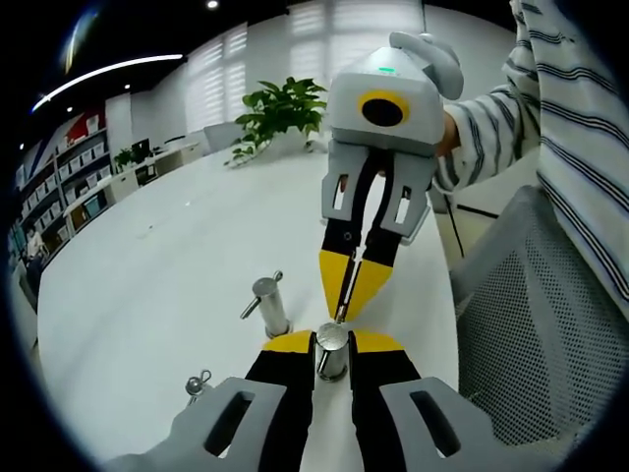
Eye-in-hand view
> The point at <496, 310> and the point at <190, 100>: how much farther off is the second one?
About 2.371 metres
